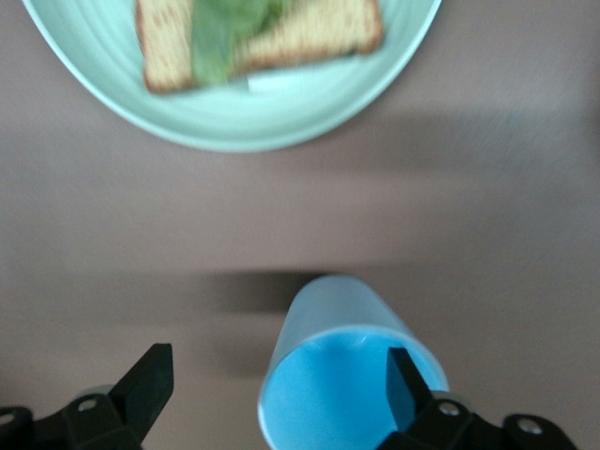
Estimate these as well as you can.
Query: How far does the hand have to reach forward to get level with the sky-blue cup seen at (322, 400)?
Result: The sky-blue cup seen at (322, 400): 1.7 cm.
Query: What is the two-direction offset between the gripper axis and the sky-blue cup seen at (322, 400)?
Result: It's 2.0 cm right and 2.7 cm down in the gripper's frame.
